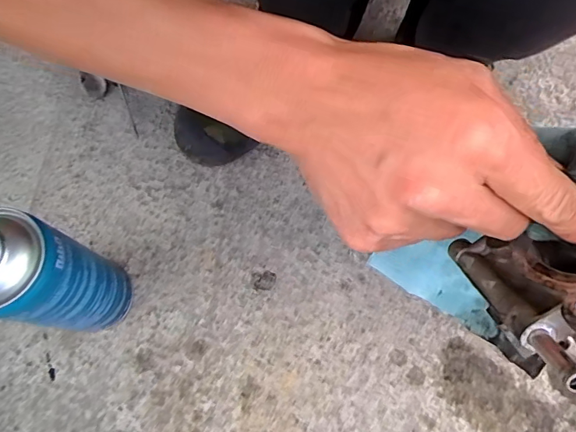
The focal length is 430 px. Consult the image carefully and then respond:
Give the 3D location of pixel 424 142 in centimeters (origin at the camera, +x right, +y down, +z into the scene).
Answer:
(4.8, -2.6, 15.2)

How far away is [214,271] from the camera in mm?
409

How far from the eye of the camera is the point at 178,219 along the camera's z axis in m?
0.425

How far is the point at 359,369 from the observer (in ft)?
1.240

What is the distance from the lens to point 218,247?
1.367ft

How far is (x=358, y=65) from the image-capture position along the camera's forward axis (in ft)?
0.579

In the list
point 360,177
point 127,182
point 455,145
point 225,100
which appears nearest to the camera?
point 455,145

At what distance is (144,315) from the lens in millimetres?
392

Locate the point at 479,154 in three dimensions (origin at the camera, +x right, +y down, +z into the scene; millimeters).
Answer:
(65, -21, 145)

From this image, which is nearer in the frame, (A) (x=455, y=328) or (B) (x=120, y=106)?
(A) (x=455, y=328)

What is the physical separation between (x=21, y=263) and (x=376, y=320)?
0.932ft

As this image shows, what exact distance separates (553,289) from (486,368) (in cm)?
24.9

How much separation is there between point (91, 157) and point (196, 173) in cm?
11.1

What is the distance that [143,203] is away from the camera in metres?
0.428

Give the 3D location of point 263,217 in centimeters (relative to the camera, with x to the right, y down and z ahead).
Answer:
(-2.4, 0.1, 42.8)

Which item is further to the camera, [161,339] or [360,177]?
[161,339]

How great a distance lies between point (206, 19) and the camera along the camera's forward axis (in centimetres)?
19.2

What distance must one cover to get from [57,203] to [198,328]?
0.190 m

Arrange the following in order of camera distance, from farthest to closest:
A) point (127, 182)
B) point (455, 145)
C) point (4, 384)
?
point (127, 182) → point (4, 384) → point (455, 145)

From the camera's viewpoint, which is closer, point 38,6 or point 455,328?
point 38,6

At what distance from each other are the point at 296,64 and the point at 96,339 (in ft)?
1.031

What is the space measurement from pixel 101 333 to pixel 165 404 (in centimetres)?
8.5

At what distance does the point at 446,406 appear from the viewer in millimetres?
368
